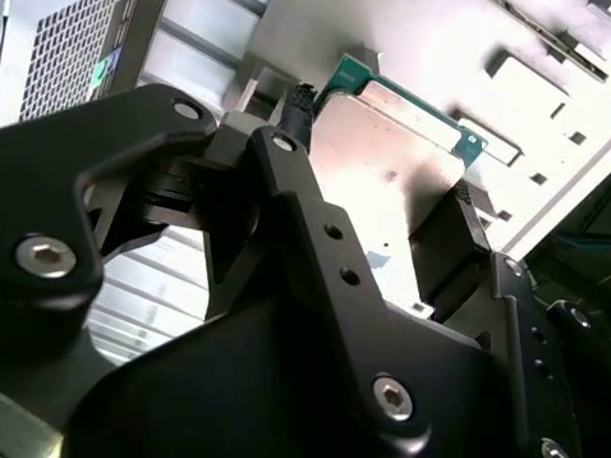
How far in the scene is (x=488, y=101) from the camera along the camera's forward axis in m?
0.34

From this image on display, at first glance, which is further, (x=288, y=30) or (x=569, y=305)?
(x=288, y=30)

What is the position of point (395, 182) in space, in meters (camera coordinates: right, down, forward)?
(0.026, -0.013, 0.145)

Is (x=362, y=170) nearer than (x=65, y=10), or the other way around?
(x=362, y=170)

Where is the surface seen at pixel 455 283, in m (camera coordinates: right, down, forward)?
(0.040, 0.015, 0.134)

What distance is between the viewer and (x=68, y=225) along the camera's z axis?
0.231 ft

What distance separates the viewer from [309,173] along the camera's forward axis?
0.11 m

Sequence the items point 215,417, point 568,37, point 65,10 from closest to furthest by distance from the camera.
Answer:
point 215,417 < point 65,10 < point 568,37

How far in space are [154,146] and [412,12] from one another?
0.27 meters

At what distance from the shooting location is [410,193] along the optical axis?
14.7cm

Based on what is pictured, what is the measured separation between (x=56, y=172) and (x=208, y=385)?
0.04 metres

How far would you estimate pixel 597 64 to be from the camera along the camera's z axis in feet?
0.99

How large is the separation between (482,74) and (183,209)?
28.4 centimetres

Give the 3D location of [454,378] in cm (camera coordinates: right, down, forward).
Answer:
(2.6, 2.6, 8.7)

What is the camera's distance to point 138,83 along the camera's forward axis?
1.144 feet

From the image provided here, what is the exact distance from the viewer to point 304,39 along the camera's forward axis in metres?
0.33

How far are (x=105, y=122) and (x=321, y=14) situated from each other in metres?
0.26

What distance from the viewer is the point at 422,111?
13.8cm

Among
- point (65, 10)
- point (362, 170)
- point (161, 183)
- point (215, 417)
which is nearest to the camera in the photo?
point (215, 417)

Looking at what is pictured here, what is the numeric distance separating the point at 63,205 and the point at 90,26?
22.0 centimetres

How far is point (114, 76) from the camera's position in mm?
341

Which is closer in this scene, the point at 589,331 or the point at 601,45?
the point at 589,331

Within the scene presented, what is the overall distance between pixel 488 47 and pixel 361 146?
0.763ft
